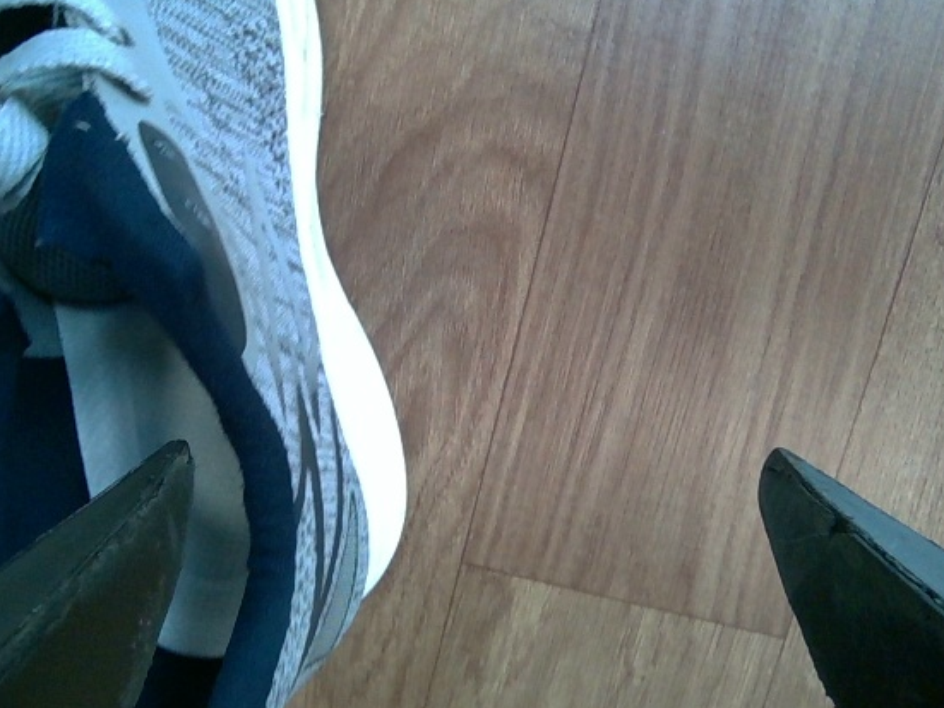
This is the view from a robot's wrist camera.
- How far does the hand need to go straight ahead to be even with the racked shoe (mm)?
= 25
- How far must the end effector travel sideways and vertically to aim directly at the racked shoe (mm)?
= left: 54 / up: 52
